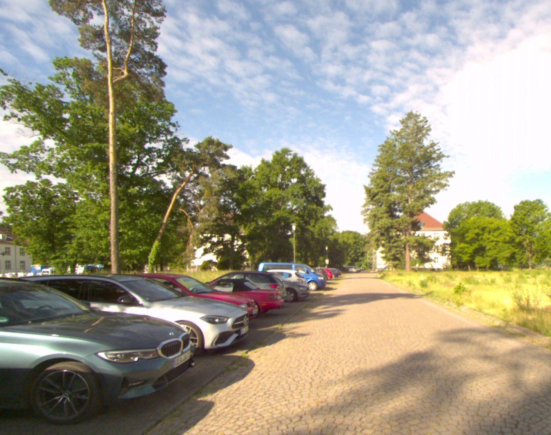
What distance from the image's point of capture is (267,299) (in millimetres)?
11128

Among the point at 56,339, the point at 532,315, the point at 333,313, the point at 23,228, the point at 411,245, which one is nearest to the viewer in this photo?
the point at 56,339

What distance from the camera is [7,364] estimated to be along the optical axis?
13.4ft

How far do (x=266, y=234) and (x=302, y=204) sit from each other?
38.4ft

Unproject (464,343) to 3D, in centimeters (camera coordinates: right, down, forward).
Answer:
(397, 258, 650)

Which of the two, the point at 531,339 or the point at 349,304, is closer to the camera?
the point at 531,339

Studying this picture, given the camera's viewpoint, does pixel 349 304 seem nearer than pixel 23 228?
Yes

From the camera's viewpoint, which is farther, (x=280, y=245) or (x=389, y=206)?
(x=280, y=245)

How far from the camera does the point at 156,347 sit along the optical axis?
4.59 meters

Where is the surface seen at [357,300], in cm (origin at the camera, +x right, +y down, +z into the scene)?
(403, 395, 1652)

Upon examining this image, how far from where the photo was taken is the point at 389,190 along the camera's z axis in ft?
208

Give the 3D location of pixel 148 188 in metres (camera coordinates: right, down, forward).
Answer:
(-16.89, -3.72, 58.36)

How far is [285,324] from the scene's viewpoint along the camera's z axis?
35.2 ft

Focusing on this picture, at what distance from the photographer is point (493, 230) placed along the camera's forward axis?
58259 mm

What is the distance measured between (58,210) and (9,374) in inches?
2946

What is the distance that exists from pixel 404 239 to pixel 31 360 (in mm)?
60704

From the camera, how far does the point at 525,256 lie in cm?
4564

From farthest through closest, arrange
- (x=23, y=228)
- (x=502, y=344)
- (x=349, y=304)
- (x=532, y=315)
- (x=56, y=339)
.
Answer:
(x=23, y=228) → (x=349, y=304) → (x=532, y=315) → (x=502, y=344) → (x=56, y=339)

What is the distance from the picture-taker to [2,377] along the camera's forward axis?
4004 mm

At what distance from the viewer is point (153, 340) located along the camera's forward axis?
15.8 feet

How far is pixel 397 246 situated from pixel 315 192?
21.0 meters

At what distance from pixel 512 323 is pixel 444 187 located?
5323cm

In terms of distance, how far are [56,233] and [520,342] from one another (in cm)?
8032
